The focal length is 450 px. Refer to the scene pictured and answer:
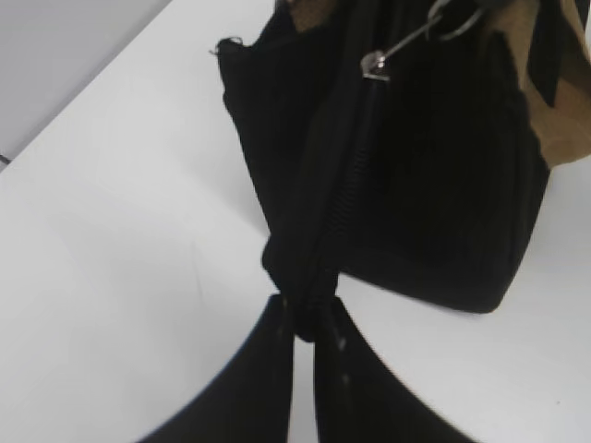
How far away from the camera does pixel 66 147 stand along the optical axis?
1.348 feet

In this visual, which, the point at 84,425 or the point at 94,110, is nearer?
the point at 84,425

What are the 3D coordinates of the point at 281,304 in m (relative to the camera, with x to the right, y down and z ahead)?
(-0.004, 0.023, 0.111)

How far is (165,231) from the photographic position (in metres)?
0.347

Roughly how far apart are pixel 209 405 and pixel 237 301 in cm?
24.2

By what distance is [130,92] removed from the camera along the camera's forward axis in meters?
0.424

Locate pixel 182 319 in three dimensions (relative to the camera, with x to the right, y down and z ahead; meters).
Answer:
(-0.080, 0.077, 0.314)

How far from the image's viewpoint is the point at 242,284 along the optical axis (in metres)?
0.315

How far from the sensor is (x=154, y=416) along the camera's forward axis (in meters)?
0.295

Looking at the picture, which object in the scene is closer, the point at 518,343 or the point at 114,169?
the point at 518,343

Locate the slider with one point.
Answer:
(374,65)

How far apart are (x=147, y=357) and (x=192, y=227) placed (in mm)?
96

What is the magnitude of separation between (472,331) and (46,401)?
28.7 centimetres

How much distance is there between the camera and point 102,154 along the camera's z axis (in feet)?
1.306

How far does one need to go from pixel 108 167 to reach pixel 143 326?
14.8cm

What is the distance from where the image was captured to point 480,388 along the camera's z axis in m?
0.257

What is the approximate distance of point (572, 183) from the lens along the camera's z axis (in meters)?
0.285
